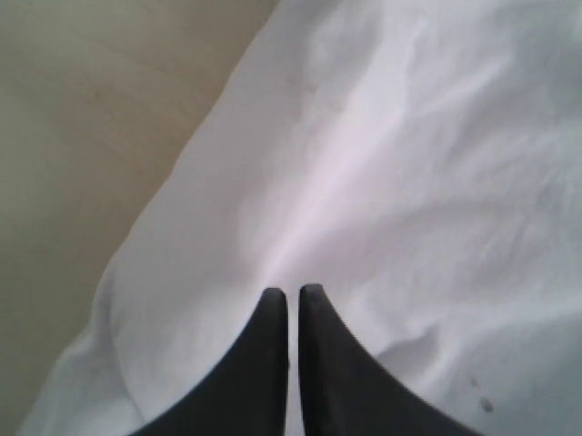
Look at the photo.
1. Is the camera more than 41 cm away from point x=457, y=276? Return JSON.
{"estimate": false}
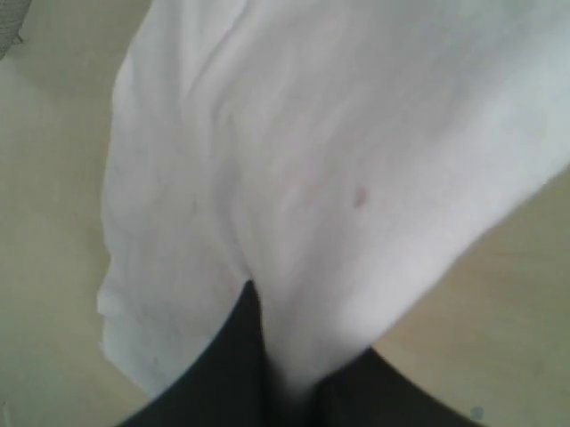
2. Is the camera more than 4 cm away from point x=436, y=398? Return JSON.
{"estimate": true}
